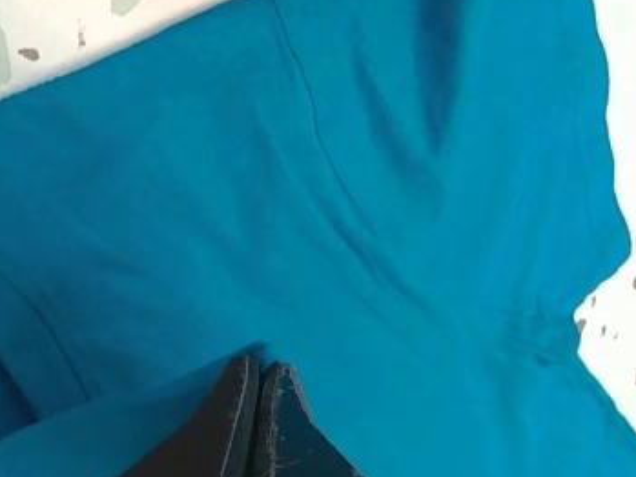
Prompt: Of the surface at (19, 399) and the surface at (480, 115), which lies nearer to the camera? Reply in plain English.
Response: Between the surface at (19, 399) and the surface at (480, 115), the one that comes first in depth is the surface at (19, 399).

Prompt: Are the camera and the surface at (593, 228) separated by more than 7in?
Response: Yes

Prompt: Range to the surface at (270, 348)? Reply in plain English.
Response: The photo places the surface at (270, 348) at a depth of 9.2in.

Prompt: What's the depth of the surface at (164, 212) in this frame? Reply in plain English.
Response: The distance from the camera to the surface at (164, 212) comes out to 8.2in.

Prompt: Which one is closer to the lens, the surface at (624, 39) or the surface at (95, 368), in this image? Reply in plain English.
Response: Checking the surface at (624, 39) against the surface at (95, 368), the one with less depth is the surface at (95, 368).

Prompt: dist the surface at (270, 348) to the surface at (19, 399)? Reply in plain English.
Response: The direct distance between the surface at (270, 348) and the surface at (19, 399) works out to 3.2in.

